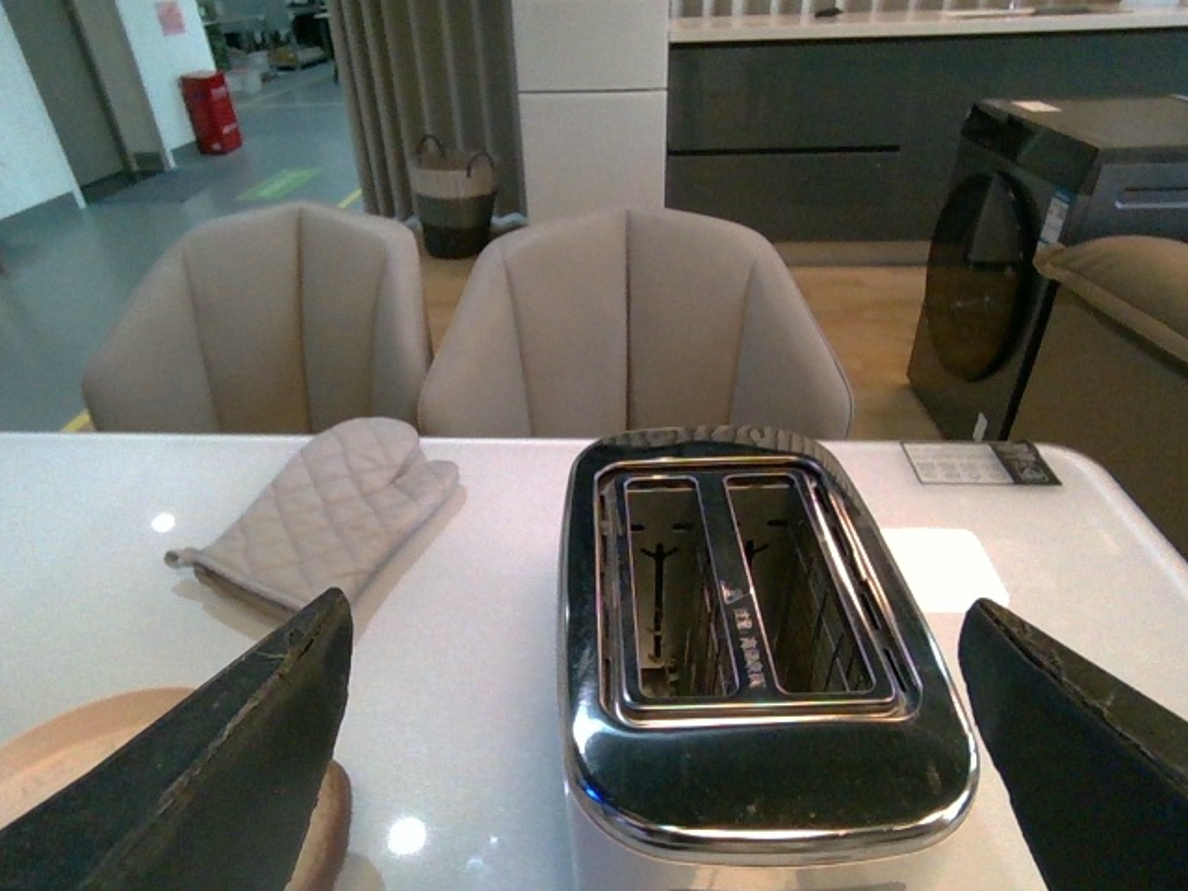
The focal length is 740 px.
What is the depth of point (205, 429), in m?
1.011
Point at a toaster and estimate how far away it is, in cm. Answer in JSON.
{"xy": [761, 745], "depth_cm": 25.8}
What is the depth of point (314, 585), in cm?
54.9
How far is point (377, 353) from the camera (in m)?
0.916
